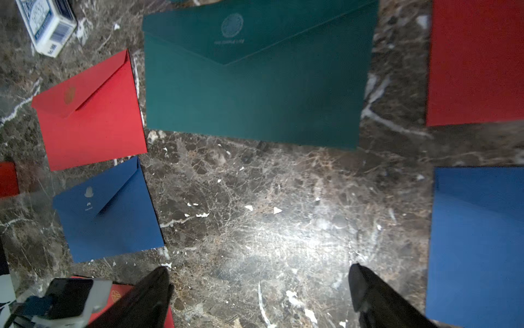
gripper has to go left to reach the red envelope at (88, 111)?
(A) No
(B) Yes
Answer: B
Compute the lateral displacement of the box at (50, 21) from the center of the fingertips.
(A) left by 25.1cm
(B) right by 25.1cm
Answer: A
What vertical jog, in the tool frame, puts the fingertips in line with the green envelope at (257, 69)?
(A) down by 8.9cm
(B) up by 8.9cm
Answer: B
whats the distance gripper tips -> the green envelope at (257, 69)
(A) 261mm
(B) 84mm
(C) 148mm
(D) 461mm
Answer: C
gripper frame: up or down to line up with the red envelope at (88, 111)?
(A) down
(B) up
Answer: B
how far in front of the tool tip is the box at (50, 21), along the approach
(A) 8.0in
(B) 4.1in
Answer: A
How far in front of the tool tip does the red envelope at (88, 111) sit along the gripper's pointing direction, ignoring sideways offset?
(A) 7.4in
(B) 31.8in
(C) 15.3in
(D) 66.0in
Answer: A
